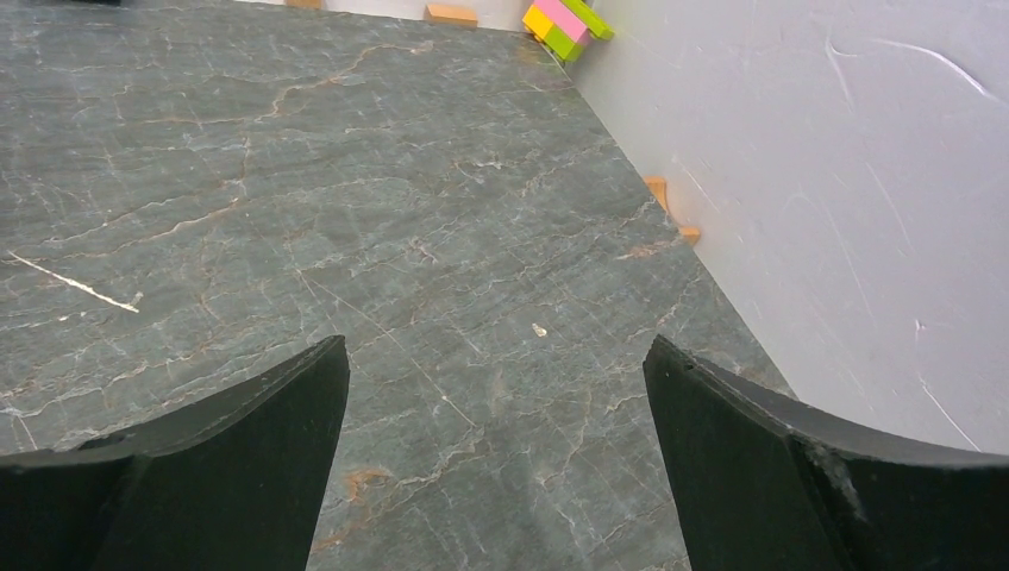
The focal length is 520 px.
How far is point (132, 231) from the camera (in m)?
0.265
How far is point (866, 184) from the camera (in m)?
0.305
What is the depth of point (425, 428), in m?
0.237
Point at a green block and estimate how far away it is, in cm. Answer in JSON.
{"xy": [558, 42], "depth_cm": 52.4}
